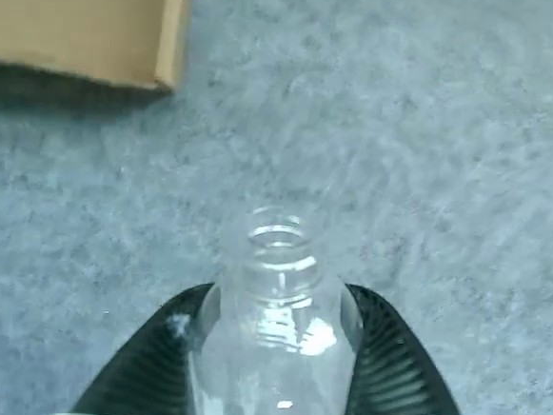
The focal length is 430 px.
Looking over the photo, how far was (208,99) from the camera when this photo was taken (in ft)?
0.673

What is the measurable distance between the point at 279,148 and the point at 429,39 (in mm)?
90

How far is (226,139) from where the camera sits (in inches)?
8.22

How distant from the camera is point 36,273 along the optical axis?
0.706 ft

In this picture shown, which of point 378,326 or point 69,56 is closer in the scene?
point 378,326

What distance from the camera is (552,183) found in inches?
8.84

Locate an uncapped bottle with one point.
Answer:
[279,258]

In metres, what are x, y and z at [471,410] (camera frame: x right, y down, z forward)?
(0.115, 0.120, 0.247)

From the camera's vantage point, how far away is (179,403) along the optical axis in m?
0.086

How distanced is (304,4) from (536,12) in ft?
0.381

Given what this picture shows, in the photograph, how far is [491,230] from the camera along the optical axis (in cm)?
22.6

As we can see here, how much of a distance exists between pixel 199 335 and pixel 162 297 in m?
0.123

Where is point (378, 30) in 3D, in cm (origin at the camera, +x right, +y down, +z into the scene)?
(4.9, -8.4, 20.5)

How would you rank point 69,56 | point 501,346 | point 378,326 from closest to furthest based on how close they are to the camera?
1. point 378,326
2. point 69,56
3. point 501,346

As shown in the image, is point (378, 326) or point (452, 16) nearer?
point (378, 326)

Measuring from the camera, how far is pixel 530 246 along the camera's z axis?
0.230 metres

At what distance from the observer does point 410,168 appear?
0.713 feet

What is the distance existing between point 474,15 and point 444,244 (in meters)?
0.115
